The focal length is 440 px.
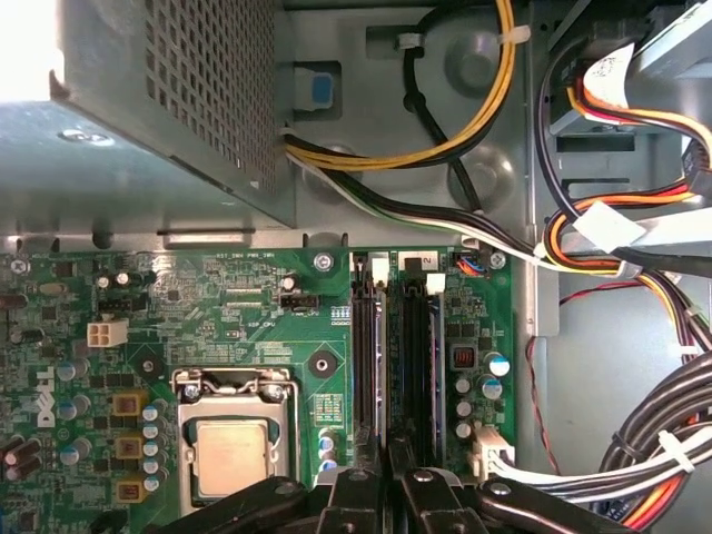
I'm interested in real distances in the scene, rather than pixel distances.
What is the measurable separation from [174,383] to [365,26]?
177 millimetres

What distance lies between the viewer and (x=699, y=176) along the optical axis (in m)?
0.109

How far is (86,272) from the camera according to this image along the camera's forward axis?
0.188 m

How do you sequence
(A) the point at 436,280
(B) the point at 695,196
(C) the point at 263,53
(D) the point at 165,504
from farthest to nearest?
(D) the point at 165,504 > (A) the point at 436,280 > (C) the point at 263,53 > (B) the point at 695,196

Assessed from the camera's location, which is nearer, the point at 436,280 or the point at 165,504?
the point at 436,280

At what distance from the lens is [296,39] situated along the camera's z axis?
7.78 inches

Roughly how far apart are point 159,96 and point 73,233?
15.7 cm

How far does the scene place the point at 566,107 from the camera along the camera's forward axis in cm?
16.5

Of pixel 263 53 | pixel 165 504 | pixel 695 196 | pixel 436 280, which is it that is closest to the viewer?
pixel 695 196

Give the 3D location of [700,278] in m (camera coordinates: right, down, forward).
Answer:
(0.153, 0.003, 0.193)

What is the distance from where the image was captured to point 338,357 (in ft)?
0.609

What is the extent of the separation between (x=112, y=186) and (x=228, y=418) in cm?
12.0

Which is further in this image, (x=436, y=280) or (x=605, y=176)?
(x=605, y=176)

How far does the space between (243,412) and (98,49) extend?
0.156 meters

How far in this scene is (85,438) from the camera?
7.45 inches

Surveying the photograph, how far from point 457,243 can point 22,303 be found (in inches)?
7.45

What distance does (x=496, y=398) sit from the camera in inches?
6.96

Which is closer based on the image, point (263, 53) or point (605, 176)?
point (263, 53)

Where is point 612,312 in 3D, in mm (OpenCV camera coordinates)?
(117, 18, 198)

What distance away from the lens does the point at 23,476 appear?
0.190 metres

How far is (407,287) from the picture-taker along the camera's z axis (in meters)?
0.175

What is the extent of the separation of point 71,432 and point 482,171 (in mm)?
213

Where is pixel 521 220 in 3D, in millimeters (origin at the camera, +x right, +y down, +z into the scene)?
(73, -23, 194)
